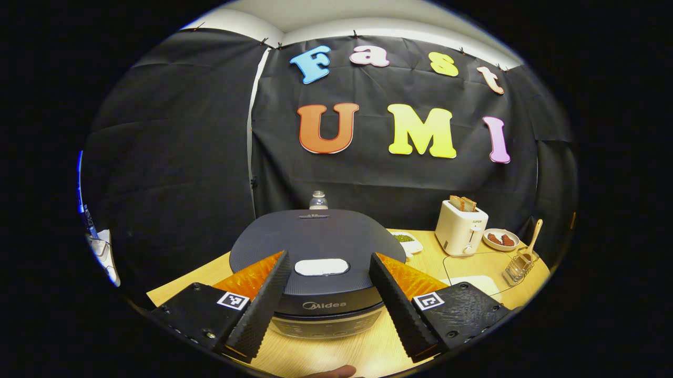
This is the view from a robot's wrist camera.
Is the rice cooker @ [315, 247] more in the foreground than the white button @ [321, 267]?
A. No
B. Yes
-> A.
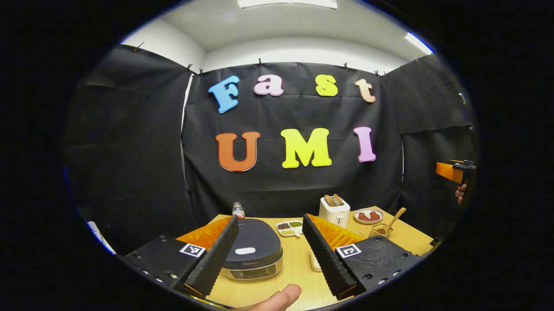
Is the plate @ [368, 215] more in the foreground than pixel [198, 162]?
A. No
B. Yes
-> B.
